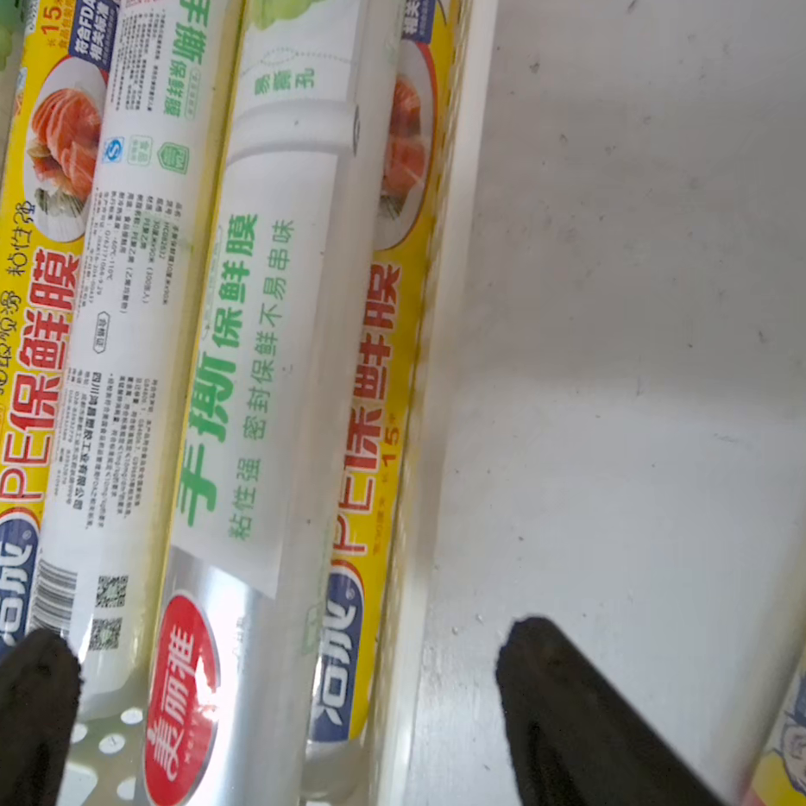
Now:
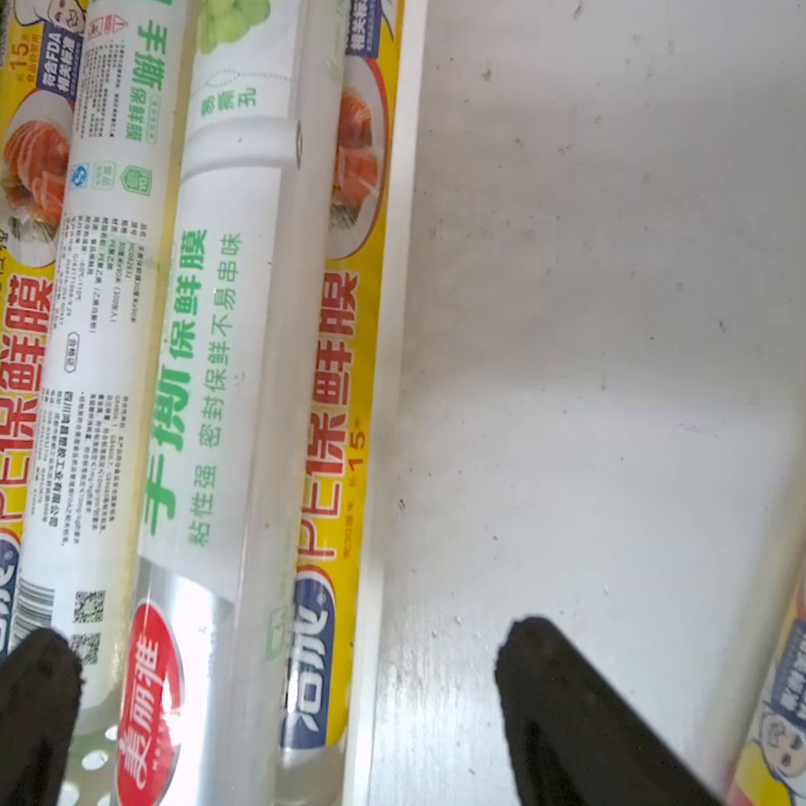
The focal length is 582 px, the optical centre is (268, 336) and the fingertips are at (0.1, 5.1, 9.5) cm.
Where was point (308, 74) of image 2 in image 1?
[367, 57]
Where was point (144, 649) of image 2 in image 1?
[178, 641]
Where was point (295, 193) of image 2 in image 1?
[349, 181]
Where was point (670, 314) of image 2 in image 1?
[711, 322]
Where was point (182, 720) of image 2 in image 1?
[216, 713]
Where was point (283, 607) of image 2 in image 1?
[318, 603]
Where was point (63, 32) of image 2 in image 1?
out of view
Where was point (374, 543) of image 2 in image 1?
[409, 542]
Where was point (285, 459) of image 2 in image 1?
[326, 454]
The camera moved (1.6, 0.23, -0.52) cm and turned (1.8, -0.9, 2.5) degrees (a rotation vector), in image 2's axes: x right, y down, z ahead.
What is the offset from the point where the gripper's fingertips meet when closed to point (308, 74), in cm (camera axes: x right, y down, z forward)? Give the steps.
Match in image 1: (367, 57)
Lens distortion: small
Corrected for the turn = (367, 57) rotated by (-1.8, 0.9, -2.5) degrees = (363, 74)
Shift in x = 363 - 308 = 55 px
Pixels from centre = 363 - 268 = 95 px
Depth = (focal length * move right - pixels from centre * move ahead) / shift = (582 * 1.6 - 95 * (-0.52)) / 55 = (931.2 - (-49.4)) / 55 = 980.6 / 55 = 17.8 cm
Right of the camera ~ 1.2 cm
Down from the camera ~ -7.5 cm
From the fingertips = (right, down, depth) - fingertips = (1.2, -7.5, 17.8) - (0.1, 5.1, 9.5) = (1.1, -12.6, 8.3) cm
Is that point where the fingertips would close? no
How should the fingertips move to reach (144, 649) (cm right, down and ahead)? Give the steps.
Match in image 1: (178, 641)
Lens distortion: small
Corrected for the turn = (178, 641) rotated by (-1.8, 0.9, -2.5) degrees = (200, 668)
Shift in x = 200 - 144 = 56 px
Pixels from centre = 200 - 268 = -68 px
Depth = (focal length * move right - pixels from centre * move ahead) / shift = (582 * 1.6 - (-68) * (-0.52)) / 56 = (931.2 - 35.36) / 56 = 895.84 / 56 = 16.0 cm
Right of the camera ~ -3.4 cm
Down from the camera ~ 8.1 cm
From the fingertips = (right, down, depth) - fingertips = (-3.4, 8.1, 16.0) - (0.1, 5.1, 9.5) = (-3.5, 3.0, 6.5) cm
Is that point where the fingertips would close? no
